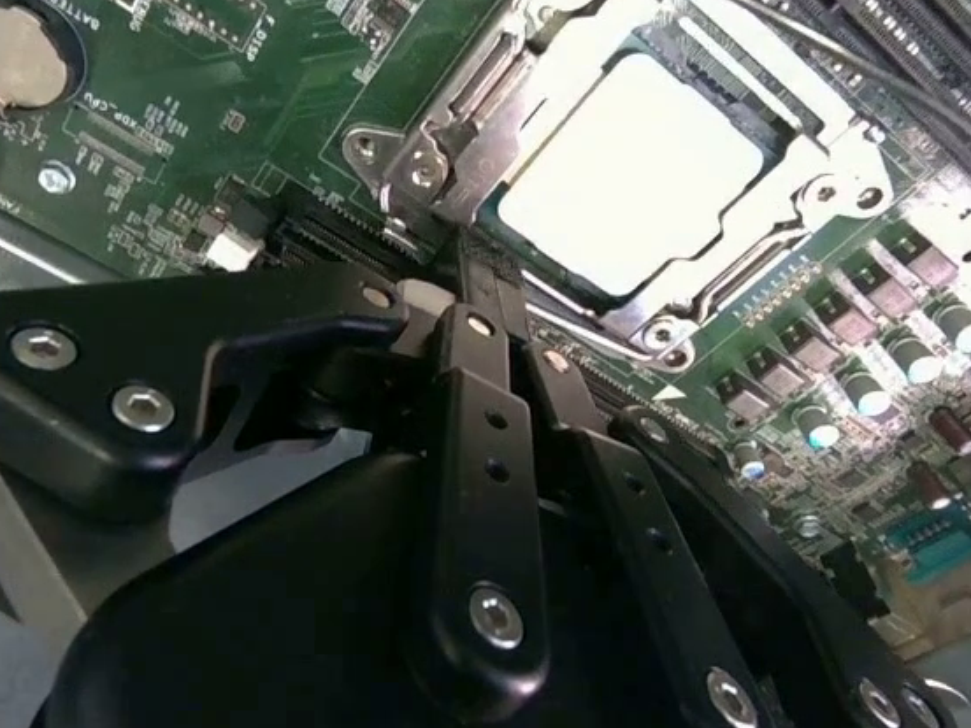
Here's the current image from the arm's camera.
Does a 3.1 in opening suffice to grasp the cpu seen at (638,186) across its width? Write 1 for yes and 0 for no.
1

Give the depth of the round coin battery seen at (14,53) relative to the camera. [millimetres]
About 134 mm from the camera.

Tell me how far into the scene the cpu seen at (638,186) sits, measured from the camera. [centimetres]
The cpu seen at (638,186) sits about 14.4 cm away.

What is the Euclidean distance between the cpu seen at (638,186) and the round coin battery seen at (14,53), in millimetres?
It comes to 127 mm.

